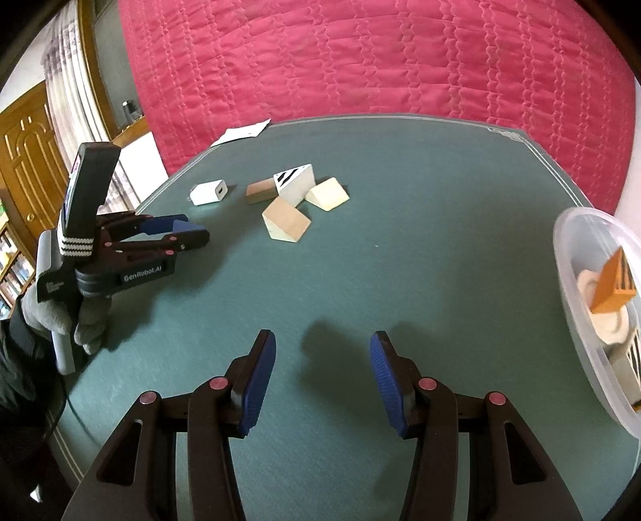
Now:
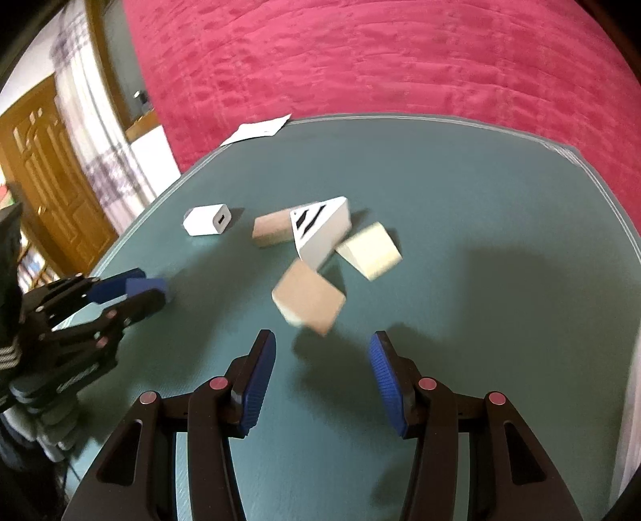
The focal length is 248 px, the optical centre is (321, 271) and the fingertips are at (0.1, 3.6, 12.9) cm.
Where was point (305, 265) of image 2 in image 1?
[283, 200]
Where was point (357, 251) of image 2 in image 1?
[318, 193]
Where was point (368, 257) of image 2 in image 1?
[326, 198]
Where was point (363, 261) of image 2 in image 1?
[322, 200]
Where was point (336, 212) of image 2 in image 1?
[304, 172]
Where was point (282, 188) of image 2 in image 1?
[266, 170]
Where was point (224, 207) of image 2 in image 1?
[223, 182]
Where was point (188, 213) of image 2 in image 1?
[193, 188]
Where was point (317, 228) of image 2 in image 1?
[291, 180]
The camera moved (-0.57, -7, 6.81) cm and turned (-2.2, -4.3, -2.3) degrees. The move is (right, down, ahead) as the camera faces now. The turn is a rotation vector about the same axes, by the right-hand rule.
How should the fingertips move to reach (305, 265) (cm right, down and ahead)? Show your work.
Same point in image 1: (283, 200)
Lens distortion: small
With the camera's turn undone = (283, 200) rotated by (2.2, 4.3, 2.3) degrees = (305, 189)
Parallax in y = 189 - 265 = -76 px
Pixels from centre = 189 - 271 = -82 px
Depth = (focal length * move down - pixels from centre * move ahead) / parallax = (248 * (-7) - (-82) * 6.81) / (-76) = (-1736 - (-558.42)) / (-76) = -1177.58 / (-76) = 15.5 cm
Right of the camera = (x - centre x) * depth / focal length = (305 - 321) * 15.5 / 248 = -1.0 cm
Down from the camera = (y - centre y) * depth / focal length = (265 - 271) * 15.5 / 248 = -0.4 cm
Offset = (right, down, depth) - fingertips = (-1.0, -0.4, 15.5) - (0.1, 3.6, 12.9) = (-1.1, -4.0, 2.6) cm
Would closing now pinch that exact spot? no
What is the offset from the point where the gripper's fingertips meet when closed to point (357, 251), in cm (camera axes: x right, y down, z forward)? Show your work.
Same point in image 1: (318, 193)
Lens distortion: small
With the camera's turn undone = (318, 193) rotated by (2.2, 4.3, 2.3) degrees = (340, 183)
Parallax in y = 183 - 251 = -68 px
Pixels from centre = 183 - 271 = -88 px
Depth = (focal length * move down - pixels from centre * move ahead) / parallax = (248 * (-7) - (-88) * 6.81) / (-68) = (-1736 - (-599.28)) / (-68) = -1136.72 / (-68) = 16.7 cm
Right of the camera = (x - centre x) * depth / focal length = (357 - 321) * 16.7 / 248 = 2.4 cm
Down from the camera = (y - centre y) * depth / focal length = (251 - 271) * 16.7 / 248 = -1.3 cm
Offset = (right, down, depth) - fingertips = (2.4, -1.3, 16.7) - (0.1, 3.6, 12.9) = (2.3, -4.9, 3.8) cm
Would closing now pinch that exact spot? no
